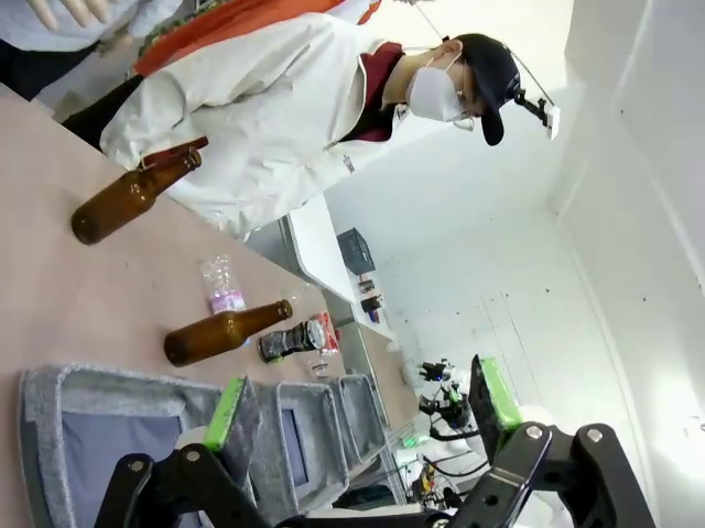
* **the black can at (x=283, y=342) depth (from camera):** 0.766 m.
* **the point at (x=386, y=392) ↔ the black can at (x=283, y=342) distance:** 1.448 m.
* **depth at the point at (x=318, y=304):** 1.262 m.
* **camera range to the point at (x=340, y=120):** 0.765 m.
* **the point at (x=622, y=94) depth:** 1.634 m.
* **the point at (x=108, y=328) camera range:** 0.425 m.
